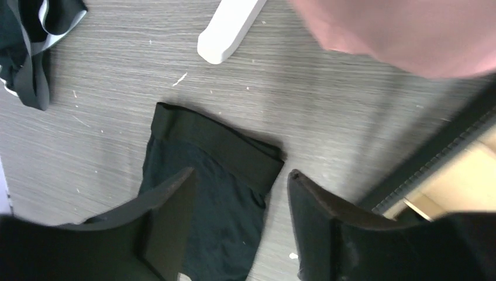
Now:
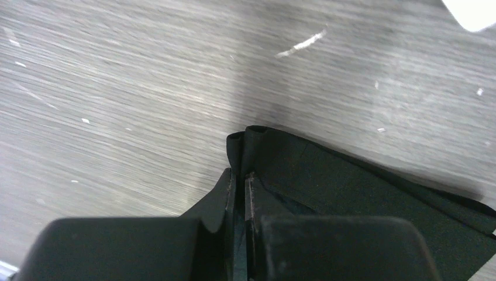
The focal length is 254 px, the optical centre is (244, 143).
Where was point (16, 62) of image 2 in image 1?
[75, 105]
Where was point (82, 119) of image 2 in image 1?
[100, 131]
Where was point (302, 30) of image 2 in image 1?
[179, 73]
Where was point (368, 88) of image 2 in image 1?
[209, 94]
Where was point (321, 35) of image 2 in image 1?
[186, 74]
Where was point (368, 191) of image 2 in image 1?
[225, 147]
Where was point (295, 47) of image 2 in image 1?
[178, 81]
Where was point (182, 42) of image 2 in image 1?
[138, 85]
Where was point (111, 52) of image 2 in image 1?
[112, 94]
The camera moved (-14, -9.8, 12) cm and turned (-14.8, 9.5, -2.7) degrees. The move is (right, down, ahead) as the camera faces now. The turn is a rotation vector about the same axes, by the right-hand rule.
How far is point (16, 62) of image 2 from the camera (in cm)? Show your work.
Match in image 1: (75, 105)
Lens distortion: small
With the camera's turn undone = (75, 105) rotated by (14.8, -9.5, 2.7) degrees = (-10, 10)
Shift in y = 10 - 62 = -52 px
Pixels from centre = 10 - 143 = -133 px
Depth = (focal length × move down - pixels from centre × move ahead) / shift = (254 × (-9.8) - (-133) × 12) / (-52) = (-2489.2 - (-1596)) / (-52) = -893.2 / (-52) = 17.2 cm
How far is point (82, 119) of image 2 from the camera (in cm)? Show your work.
Match in image 1: (100, 131)
Lens distortion: small
With the camera's turn undone = (100, 131) rotated by (14.8, -9.5, 2.7) degrees = (30, 47)
Shift in y = 47 - 119 = -72 px
Pixels from centre = 47 - 143 = -96 px
Depth = (focal length × move down - pixels from centre × move ahead) / shift = (254 × (-9.8) - (-96) × 12) / (-72) = (-2489.2 - (-1152)) / (-72) = -1337.2 / (-72) = 18.6 cm
